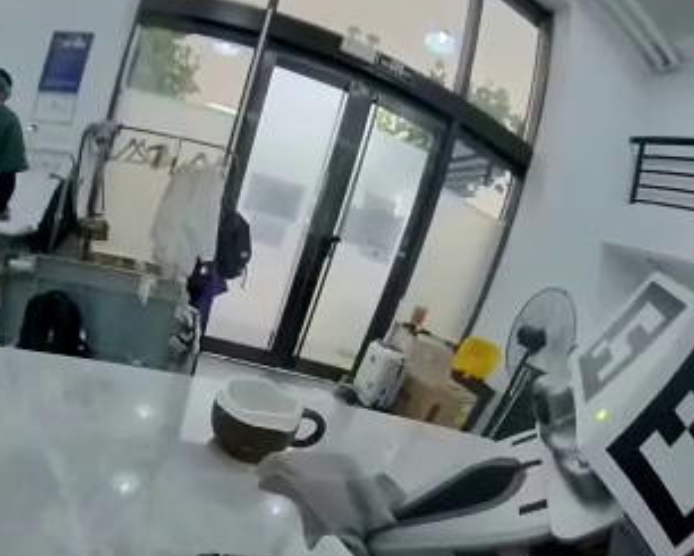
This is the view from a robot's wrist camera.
Work out how far the spot at [284, 80] is from the camera's viewpoint. Use a full sentence.
Answer: The picture puts the spot at [284, 80] at a depth of 8.7 feet.
How far would I have to move to get from the spot at [12, 420] to the spot at [114, 241] in a straight line? Use a full sentence.
Answer: As the crow flies, the spot at [12, 420] to the spot at [114, 241] is 7.9 feet.
Determine whether the cloth at [323, 479] or the spot at [345, 121] is closer to the camera. Use a full sentence.
Answer: For the cloth at [323, 479] versus the spot at [345, 121], closer to the camera is the cloth at [323, 479].
